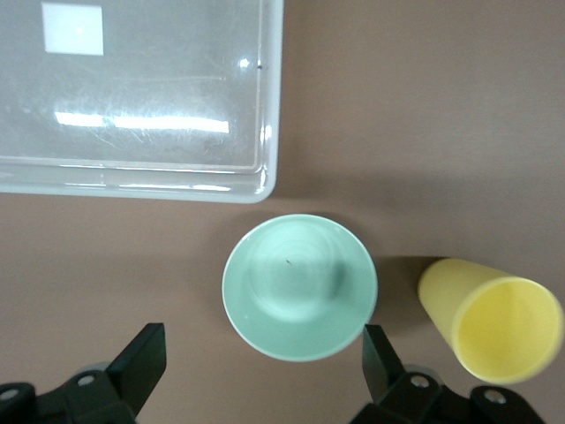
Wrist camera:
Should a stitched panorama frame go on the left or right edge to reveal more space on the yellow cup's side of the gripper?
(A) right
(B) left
(A) right
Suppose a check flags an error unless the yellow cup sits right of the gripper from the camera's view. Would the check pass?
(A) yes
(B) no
(A) yes
